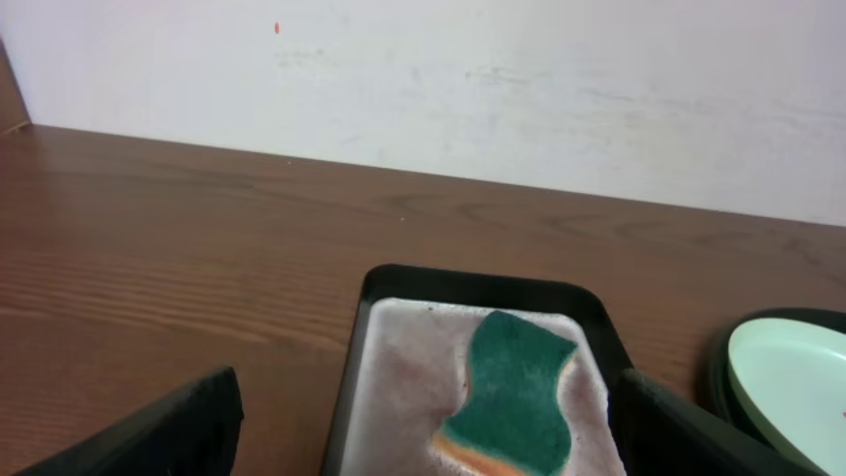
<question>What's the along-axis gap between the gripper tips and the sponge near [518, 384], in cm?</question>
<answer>In the pointing direction, the distance still to close between the jaws and the sponge near [518, 384] is 13 centimeters.</answer>
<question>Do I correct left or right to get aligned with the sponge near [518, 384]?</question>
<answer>Compared with the jaws, the sponge near [518, 384] is off to the right.</answer>
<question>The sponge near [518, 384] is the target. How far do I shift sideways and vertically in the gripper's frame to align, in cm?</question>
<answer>To center the sponge near [518, 384] on the tool axis, the gripper moves 6 centimeters to the right and 13 centimeters down.</answer>
